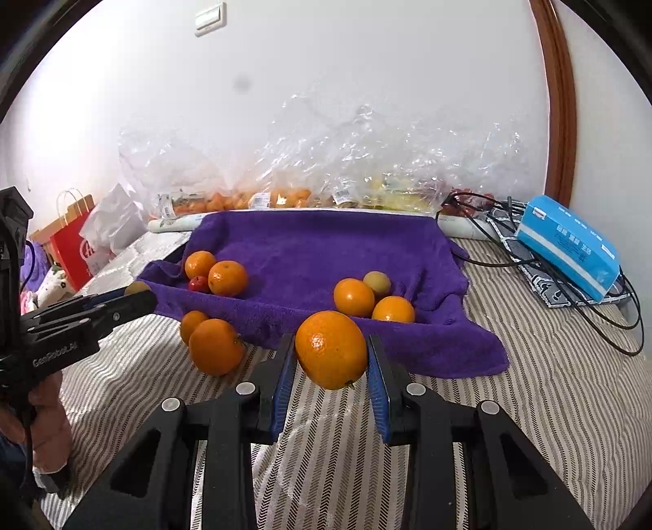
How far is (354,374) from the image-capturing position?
101mm

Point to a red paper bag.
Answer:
(78, 253)

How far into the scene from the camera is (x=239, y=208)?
46.9cm

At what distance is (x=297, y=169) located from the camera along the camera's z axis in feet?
1.444

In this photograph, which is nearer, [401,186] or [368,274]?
[368,274]

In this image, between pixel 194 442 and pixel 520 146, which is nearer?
pixel 194 442

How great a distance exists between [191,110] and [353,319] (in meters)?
0.618

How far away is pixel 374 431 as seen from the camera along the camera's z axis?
13.3cm

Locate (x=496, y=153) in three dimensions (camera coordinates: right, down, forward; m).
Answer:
(0.305, -0.229, 0.347)

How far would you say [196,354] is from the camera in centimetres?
15.5

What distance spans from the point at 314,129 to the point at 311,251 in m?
0.281

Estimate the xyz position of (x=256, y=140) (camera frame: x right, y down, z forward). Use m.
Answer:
(-0.160, -0.294, 0.463)

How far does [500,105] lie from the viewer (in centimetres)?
34.1

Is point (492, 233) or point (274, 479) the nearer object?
point (274, 479)

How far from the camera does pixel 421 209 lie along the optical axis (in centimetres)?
32.0

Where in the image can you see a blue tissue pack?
(571, 245)

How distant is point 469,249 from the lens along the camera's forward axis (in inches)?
12.29

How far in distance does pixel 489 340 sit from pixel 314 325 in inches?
5.27

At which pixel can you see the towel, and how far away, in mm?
(318,245), 329 mm

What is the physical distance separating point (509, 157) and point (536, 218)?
0.731 feet
